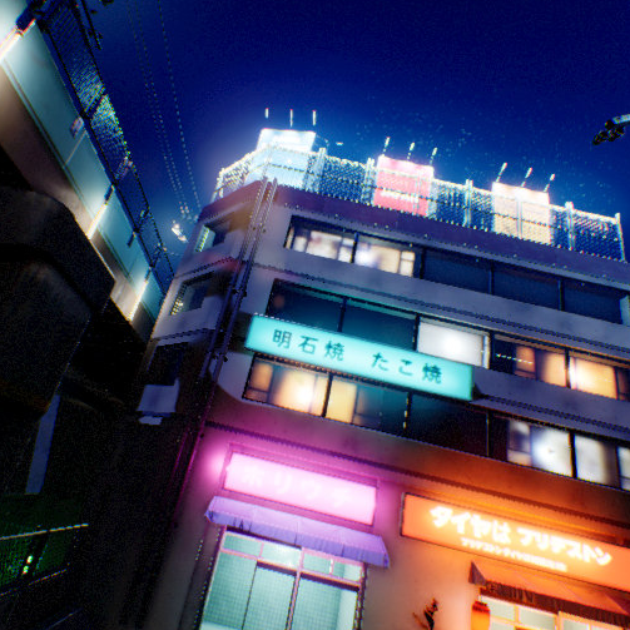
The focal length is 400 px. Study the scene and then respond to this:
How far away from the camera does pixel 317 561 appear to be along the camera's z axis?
1413 centimetres

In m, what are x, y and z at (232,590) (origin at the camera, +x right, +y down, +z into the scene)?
(-2.89, 9.42, 13.38)

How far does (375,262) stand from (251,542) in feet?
37.8

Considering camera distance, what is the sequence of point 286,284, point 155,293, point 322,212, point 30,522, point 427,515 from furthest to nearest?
point 30,522, point 155,293, point 322,212, point 286,284, point 427,515

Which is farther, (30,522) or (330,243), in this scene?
(30,522)

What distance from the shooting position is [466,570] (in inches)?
471

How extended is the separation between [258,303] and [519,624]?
1231 cm

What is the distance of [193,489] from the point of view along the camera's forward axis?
1150 centimetres

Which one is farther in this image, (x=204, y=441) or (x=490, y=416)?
(x=490, y=416)

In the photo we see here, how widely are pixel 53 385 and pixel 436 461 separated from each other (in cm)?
1152

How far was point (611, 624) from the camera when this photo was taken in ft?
39.7

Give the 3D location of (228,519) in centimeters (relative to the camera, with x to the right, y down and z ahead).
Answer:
(-243, 562, 1080)

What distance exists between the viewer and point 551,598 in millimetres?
11233

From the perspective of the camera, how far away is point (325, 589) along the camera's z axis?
45.3 ft

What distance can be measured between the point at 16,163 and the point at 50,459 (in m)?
36.3

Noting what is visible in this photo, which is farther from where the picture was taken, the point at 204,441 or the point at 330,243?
the point at 330,243

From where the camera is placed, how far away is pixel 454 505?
41.0ft

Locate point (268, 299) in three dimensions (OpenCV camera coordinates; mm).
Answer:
(-1760, -560, 14525)

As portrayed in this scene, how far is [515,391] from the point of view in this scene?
561 inches

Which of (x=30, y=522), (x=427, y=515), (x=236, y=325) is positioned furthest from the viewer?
(x=30, y=522)

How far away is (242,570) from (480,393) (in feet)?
33.5

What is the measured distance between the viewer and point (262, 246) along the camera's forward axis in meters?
15.3

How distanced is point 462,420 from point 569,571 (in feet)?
16.2
